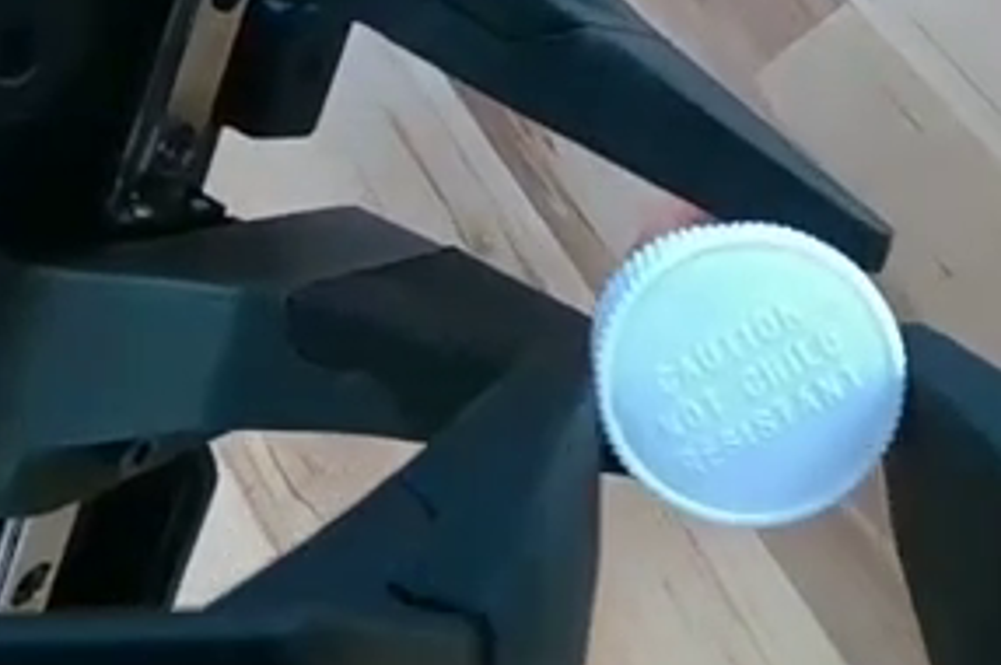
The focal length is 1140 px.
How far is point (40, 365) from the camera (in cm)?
11.1
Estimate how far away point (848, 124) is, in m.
0.247
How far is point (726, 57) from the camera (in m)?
0.260
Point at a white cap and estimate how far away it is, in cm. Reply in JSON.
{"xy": [754, 372], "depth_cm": 9.4}
